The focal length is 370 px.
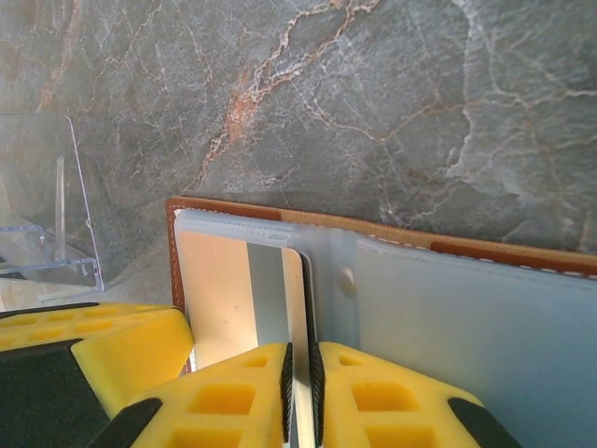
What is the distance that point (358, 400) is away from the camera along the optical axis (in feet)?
0.232

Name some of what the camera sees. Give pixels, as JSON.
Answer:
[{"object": "clear plastic stand", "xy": [47, 219]}]

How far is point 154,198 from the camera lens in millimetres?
148

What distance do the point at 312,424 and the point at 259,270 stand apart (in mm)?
43

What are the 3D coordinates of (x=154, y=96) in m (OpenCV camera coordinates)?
(-0.053, -0.045, 0.131)

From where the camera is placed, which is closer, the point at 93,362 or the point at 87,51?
the point at 93,362

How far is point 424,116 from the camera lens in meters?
0.070

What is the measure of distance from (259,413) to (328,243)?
4.1cm

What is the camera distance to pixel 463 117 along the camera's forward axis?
2.59 inches

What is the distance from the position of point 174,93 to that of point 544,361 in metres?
0.123

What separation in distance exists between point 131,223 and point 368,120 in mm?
131

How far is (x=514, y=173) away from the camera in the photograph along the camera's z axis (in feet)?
0.205

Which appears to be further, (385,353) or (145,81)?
(145,81)

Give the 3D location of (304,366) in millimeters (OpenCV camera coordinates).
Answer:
(1, 38, 94)

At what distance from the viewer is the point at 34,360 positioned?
0.294 ft

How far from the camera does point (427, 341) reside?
0.075 metres

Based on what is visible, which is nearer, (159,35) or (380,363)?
(380,363)

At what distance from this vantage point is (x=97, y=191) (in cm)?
18.6
